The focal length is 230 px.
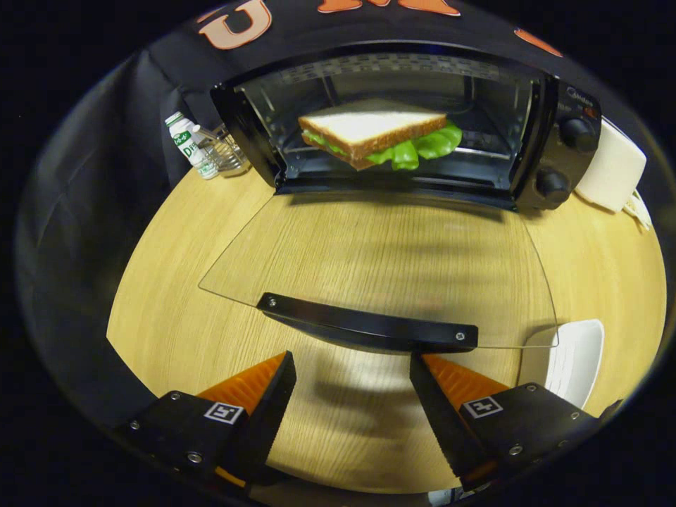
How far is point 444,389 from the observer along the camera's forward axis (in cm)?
8.4

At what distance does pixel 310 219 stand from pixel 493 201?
200mm

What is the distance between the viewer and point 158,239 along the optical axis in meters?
0.341

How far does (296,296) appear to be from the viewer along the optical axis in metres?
0.214

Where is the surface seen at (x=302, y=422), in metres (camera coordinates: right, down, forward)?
(-0.035, 0.176, 0.155)

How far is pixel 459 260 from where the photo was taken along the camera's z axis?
0.193 m

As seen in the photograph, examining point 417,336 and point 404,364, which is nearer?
point 417,336

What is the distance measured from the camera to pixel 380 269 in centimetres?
20.8

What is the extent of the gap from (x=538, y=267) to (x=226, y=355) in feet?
1.114

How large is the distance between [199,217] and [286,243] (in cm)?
19.5

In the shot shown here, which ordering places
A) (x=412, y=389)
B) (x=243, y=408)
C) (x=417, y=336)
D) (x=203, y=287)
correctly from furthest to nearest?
(x=203, y=287) > (x=412, y=389) > (x=417, y=336) > (x=243, y=408)

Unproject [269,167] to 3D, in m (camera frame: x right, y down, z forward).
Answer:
(-0.077, -0.110, 0.234)

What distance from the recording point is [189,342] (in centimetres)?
22.2

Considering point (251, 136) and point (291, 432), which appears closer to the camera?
point (291, 432)

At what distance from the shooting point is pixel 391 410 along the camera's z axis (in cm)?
14.3

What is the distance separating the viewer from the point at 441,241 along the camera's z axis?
0.677ft

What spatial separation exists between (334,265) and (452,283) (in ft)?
0.368

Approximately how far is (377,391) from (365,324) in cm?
9.1

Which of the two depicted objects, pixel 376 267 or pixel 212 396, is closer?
pixel 212 396

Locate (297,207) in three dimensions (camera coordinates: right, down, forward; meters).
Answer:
(-0.049, -0.064, 0.271)

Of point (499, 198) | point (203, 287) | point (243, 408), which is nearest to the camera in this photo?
point (243, 408)

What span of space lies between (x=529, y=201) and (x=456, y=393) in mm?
214

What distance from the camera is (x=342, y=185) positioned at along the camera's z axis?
24.0 centimetres
